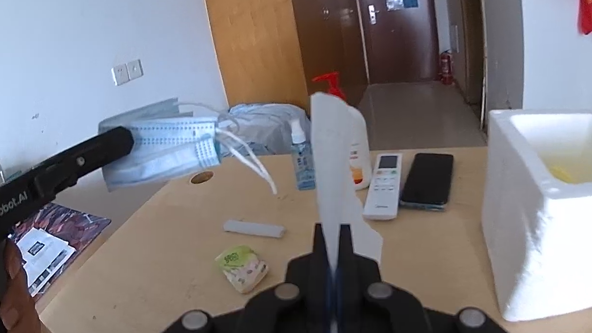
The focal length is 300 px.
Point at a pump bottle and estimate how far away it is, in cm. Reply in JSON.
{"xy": [358, 159], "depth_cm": 48.0}
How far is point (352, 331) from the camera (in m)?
0.068
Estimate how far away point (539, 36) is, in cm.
121.0
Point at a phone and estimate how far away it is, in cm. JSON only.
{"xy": [428, 181], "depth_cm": 47.3}
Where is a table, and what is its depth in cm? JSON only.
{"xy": [428, 262], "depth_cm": 33.8}
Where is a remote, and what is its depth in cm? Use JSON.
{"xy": [383, 186], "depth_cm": 46.9}
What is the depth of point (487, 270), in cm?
30.1
